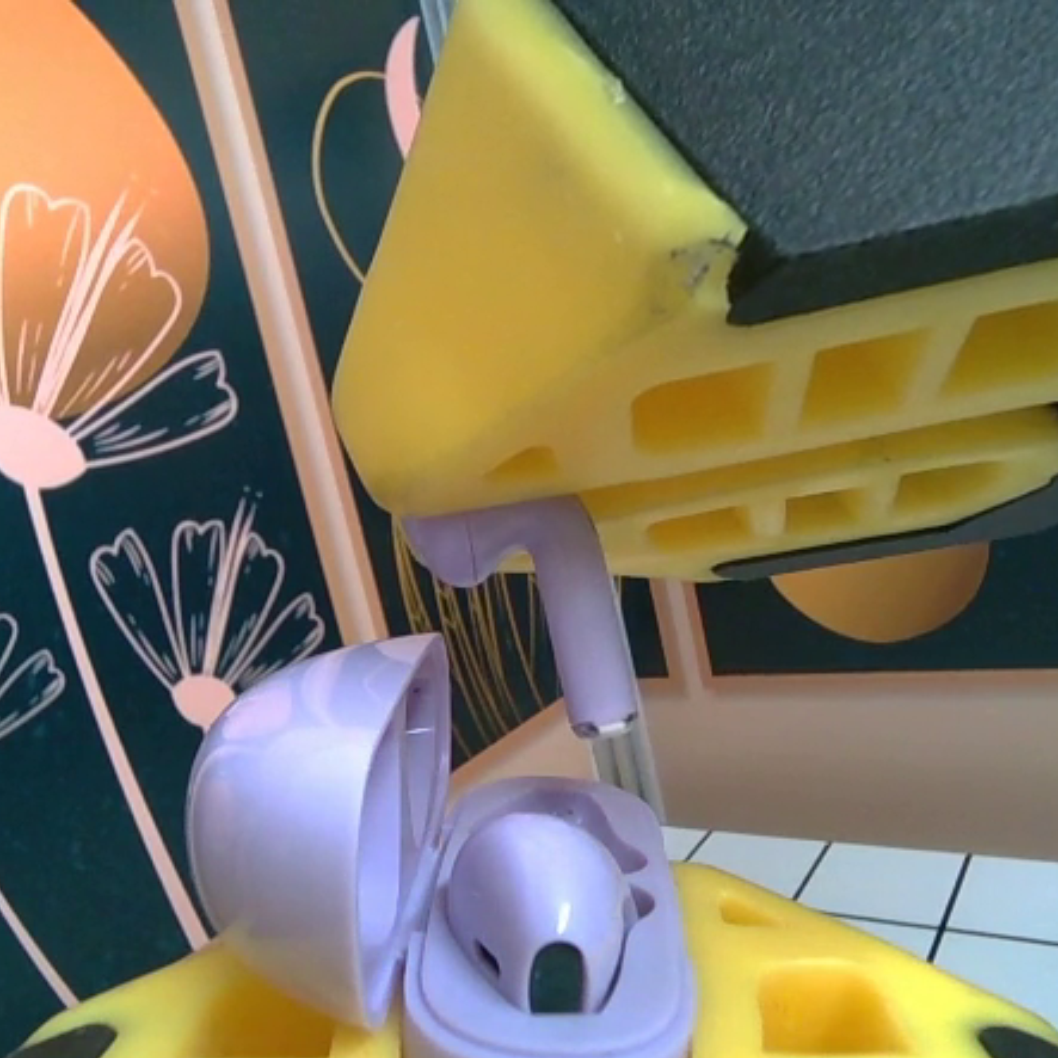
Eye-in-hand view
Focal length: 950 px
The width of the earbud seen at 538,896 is 0.6 in.
